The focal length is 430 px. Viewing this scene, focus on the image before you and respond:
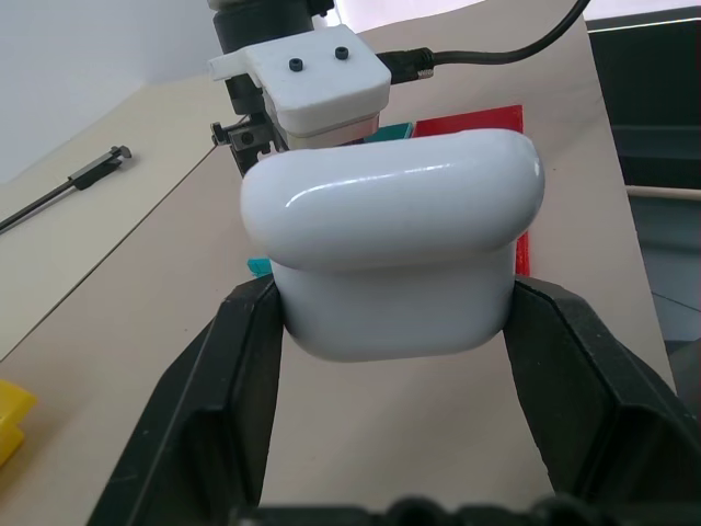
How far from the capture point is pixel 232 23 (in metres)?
0.192

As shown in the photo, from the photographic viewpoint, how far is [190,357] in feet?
0.226

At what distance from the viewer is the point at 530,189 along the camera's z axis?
0.069 m

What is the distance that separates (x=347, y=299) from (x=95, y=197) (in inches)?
18.31

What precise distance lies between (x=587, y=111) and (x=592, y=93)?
28mm

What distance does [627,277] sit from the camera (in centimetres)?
19.3

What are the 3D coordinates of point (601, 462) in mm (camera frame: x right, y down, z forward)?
(37, 29, 64)

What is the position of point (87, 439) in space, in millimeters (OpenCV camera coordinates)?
(-132, 87, 214)

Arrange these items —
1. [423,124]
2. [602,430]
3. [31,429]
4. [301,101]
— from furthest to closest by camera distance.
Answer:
[423,124], [31,429], [301,101], [602,430]

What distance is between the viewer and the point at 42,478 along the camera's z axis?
205 millimetres

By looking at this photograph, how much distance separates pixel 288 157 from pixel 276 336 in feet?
0.125

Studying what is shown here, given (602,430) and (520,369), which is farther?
(520,369)

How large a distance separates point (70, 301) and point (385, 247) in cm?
32.5

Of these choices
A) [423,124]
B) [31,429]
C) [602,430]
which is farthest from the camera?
[423,124]

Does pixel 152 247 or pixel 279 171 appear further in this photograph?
pixel 152 247

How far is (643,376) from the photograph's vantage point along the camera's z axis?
0.206 feet

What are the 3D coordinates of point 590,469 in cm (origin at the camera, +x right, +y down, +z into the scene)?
(3.6, 3.1, 6.5)

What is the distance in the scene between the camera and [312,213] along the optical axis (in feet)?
0.226

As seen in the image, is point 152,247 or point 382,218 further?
point 152,247

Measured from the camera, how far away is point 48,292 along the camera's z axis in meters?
0.335

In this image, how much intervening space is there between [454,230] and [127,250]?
344 millimetres

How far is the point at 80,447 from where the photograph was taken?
21.2 centimetres

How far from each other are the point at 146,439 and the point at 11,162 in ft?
2.421
